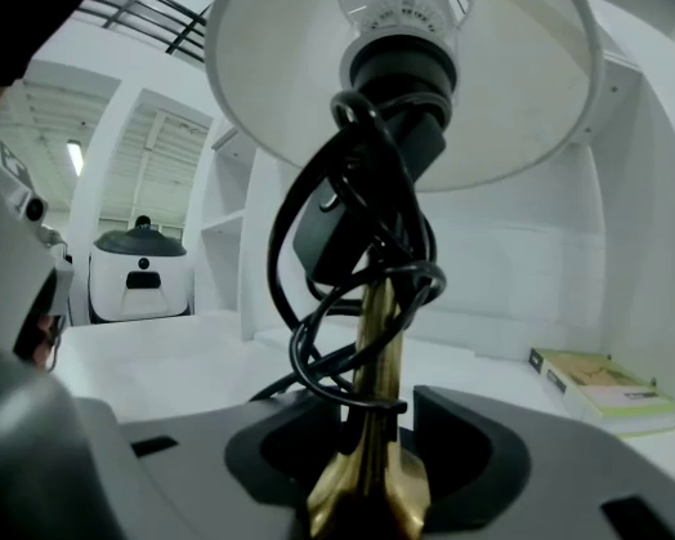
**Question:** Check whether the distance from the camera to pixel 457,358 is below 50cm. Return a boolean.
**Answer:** True

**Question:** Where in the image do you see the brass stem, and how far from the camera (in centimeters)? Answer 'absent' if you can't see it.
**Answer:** 376,373, 8cm

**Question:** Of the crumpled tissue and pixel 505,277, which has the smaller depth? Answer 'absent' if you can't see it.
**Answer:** absent

